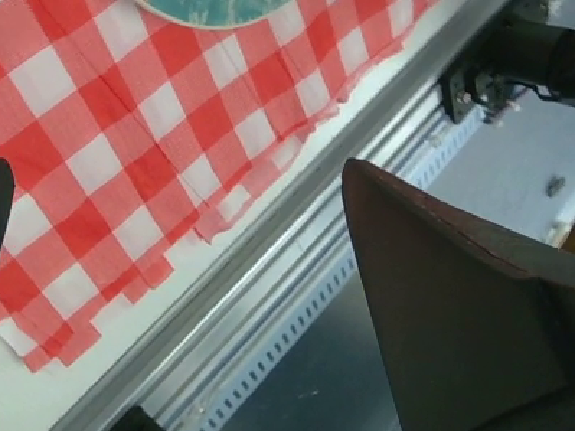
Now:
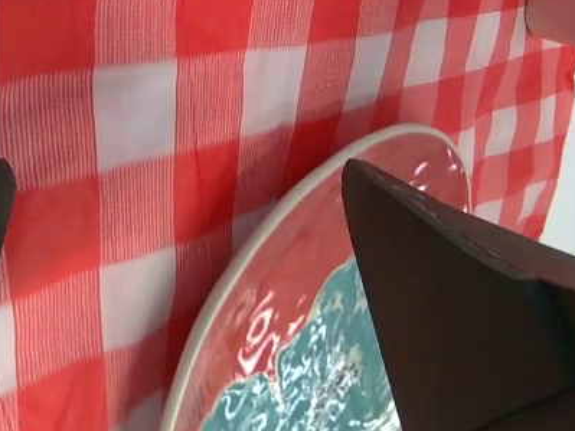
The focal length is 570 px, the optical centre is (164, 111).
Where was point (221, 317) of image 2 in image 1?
out of view
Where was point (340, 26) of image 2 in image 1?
out of view
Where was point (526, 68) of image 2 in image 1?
out of view
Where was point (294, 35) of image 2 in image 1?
out of view
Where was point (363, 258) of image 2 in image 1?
on the gripper
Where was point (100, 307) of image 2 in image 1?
out of view
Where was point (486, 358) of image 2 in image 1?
on the gripper
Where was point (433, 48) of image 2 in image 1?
out of view
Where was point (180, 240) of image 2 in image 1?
out of view
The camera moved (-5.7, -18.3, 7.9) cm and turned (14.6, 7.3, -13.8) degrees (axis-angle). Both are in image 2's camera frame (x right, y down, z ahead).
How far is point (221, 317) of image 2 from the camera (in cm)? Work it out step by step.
Same point in image 1: out of view, so can't triangulate
Depth ≈ 18.9 cm
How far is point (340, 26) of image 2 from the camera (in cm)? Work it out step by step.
Same point in image 1: out of view, so can't triangulate
Depth ≈ 21.2 cm
